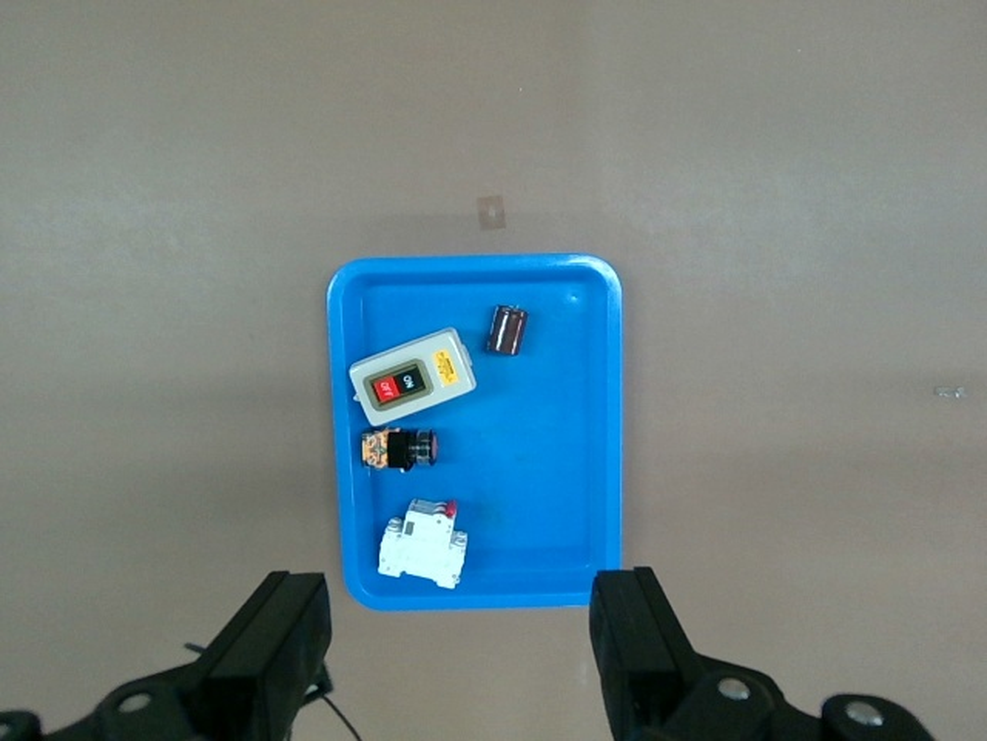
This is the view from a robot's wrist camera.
Question: Can you estimate how wide the blue tray at pixel 529,443 actually is in centimeters?
Answer: The physical width of the blue tray at pixel 529,443 comes out to 26.1 cm.

